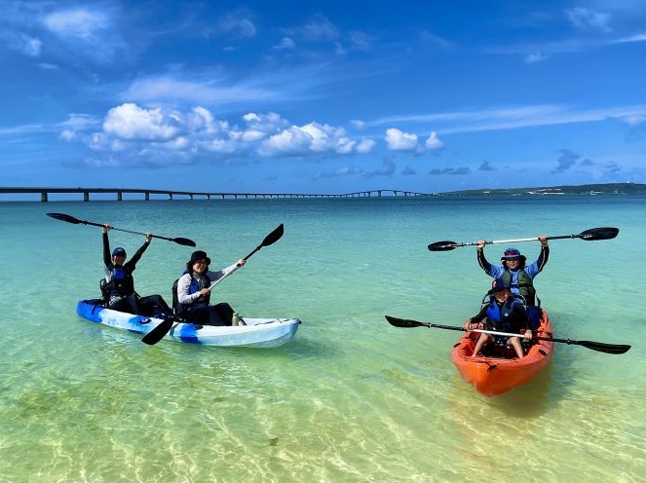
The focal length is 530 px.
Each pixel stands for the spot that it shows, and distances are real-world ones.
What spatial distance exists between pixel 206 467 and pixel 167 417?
1.46 m

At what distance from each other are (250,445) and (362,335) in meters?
5.02

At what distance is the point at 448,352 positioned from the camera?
31.6 ft

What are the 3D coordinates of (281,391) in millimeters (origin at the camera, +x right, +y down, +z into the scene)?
(-631, 2258, 8037)

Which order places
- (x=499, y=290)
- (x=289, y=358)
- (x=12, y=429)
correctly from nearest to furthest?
(x=12, y=429), (x=499, y=290), (x=289, y=358)

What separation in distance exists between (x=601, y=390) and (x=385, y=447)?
12.1 feet

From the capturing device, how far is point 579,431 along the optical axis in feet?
21.7

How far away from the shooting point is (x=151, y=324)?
1045 centimetres

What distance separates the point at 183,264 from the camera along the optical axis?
2184cm

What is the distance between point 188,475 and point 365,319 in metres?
7.10

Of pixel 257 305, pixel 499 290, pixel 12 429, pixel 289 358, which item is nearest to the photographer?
pixel 12 429

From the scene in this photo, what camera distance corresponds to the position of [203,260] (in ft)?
32.7

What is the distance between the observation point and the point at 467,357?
7371 mm

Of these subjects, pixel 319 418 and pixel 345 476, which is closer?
pixel 345 476

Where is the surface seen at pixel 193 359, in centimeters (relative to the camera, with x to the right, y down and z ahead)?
(-229, 209, 942)

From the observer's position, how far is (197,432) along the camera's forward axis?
22.1 ft

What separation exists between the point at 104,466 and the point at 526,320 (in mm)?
6030

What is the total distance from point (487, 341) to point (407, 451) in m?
2.41

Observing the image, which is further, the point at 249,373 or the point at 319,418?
the point at 249,373

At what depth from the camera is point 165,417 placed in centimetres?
720

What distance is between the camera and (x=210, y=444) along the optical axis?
6.46 m

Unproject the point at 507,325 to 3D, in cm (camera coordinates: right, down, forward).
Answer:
(276, 126, 806)

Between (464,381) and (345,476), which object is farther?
(464,381)
